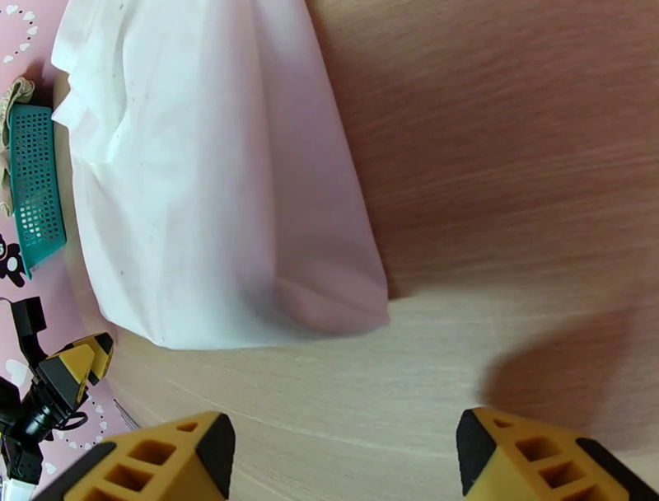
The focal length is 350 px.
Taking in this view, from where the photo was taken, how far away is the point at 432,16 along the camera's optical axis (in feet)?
0.23

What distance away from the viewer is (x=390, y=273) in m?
0.10

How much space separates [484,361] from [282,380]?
9.6 centimetres

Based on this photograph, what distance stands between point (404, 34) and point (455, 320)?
8.1 cm

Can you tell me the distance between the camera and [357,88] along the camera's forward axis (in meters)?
0.09

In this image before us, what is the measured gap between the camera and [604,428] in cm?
7.1

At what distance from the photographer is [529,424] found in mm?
72

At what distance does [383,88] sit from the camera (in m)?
0.09

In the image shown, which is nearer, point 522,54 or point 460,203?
point 522,54

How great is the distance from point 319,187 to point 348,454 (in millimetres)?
119

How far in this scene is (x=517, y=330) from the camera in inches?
3.29

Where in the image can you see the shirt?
[213, 182]

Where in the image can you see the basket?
(36, 189)

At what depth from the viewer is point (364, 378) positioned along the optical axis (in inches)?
4.76

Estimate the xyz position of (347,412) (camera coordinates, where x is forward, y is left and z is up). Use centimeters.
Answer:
(13.2, -0.2, -6.3)

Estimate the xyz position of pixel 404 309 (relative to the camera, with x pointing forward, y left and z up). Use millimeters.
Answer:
(103, -19, -15)

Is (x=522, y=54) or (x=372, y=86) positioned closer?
(x=522, y=54)

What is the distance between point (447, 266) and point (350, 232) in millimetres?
30

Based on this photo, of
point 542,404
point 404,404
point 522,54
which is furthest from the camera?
point 404,404
